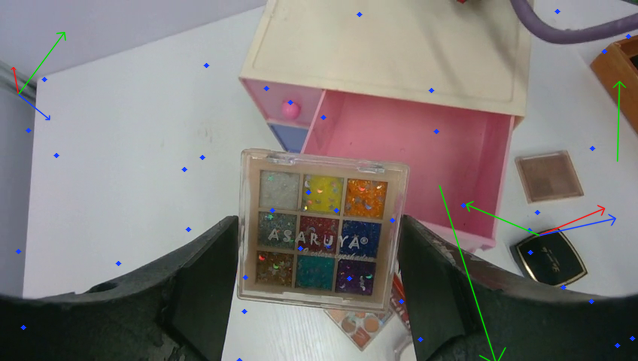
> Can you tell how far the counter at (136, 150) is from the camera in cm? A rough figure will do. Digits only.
56
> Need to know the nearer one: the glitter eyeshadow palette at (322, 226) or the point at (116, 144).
glitter eyeshadow palette at (322, 226)
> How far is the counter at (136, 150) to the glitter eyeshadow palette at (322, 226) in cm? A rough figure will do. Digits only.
53
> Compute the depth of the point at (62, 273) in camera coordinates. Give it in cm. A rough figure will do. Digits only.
50
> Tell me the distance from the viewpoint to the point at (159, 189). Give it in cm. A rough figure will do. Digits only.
53
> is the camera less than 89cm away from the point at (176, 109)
yep
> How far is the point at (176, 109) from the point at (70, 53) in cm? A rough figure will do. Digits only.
25
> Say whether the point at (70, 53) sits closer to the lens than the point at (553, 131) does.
nope
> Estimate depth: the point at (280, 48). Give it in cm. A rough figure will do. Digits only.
28
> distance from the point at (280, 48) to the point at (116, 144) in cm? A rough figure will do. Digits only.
43
